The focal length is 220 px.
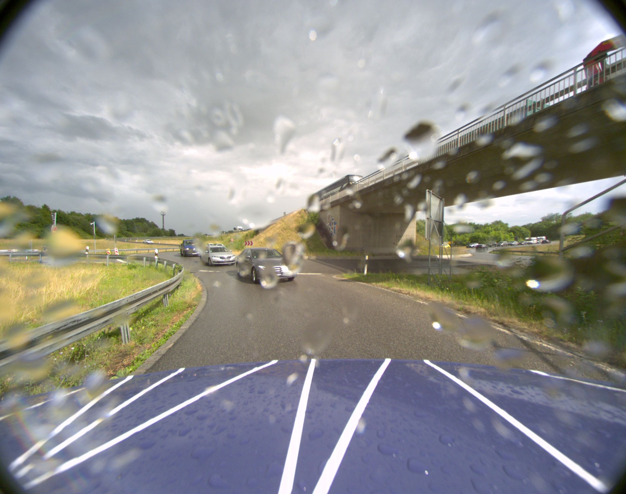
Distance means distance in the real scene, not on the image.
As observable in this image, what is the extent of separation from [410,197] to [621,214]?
1378 cm

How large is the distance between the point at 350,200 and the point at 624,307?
786 inches

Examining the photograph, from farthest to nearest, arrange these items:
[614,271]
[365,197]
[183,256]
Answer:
[183,256] → [365,197] → [614,271]

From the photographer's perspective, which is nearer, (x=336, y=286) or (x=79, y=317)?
(x=79, y=317)

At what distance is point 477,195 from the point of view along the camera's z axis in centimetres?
1676

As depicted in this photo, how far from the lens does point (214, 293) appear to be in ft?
26.5

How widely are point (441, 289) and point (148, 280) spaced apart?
42.3 ft

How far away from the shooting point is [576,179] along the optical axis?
12733 mm

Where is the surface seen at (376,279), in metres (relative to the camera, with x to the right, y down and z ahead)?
(3.00, 1.48, 10.67)

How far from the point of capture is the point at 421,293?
7297 millimetres

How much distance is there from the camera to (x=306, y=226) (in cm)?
2923

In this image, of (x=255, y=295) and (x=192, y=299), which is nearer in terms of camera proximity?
(x=192, y=299)

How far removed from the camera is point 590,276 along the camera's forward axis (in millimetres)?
4447

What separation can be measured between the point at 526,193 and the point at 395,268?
480 inches

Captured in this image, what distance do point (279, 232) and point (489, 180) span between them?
2256cm

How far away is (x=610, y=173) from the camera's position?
11.5 metres

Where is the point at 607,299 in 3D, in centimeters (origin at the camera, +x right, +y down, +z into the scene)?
(558, 96, 418)

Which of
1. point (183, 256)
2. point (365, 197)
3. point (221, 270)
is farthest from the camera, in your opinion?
point (183, 256)

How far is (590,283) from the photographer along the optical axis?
174 inches

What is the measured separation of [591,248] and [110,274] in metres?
20.7

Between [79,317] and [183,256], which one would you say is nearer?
[79,317]

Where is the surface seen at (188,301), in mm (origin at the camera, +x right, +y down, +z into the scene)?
(-3815, 1579, 6696)

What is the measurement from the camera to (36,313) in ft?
19.2
